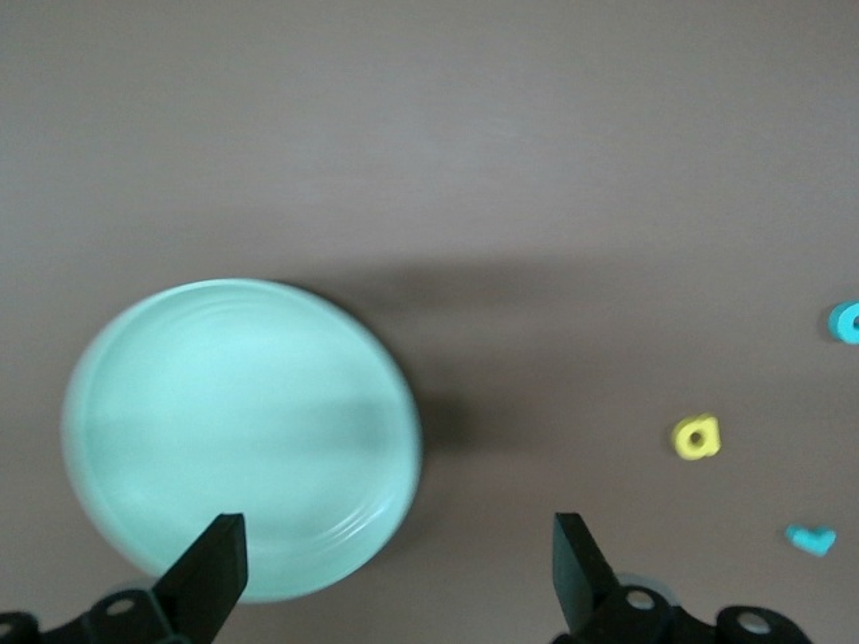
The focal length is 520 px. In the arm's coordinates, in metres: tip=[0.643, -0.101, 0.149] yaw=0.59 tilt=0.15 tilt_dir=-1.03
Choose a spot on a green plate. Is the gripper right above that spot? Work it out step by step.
Green plate: at (242, 436)
Spot straight below the gripper: (418, 367)
Gap right in the picture ≈ -0.110 m
Gap up in the picture ≈ -0.041 m
Picture right, in the arm's axes = (cos(yaw), sin(yaw)) = (cos(0.59), sin(0.59)) = (0.831, 0.556)
Picture up, in the arm's axes = (-sin(yaw), cos(yaw)) = (-0.556, 0.831)
Move = gap right × picture right + gap up × picture up = -0.110 × (0.831, 0.556) + (-0.041) × (-0.556, 0.831) = (-0.069, -0.095) m
New position = tip + move = (0.643, -0.101) + (-0.069, -0.095) = (0.574, -0.196) m
Distance to move = √((-0.069)² + (-0.095)²) = 0.117 m
Lined up (within 0.02 m)? 0.117 ≥ 0.02, so no
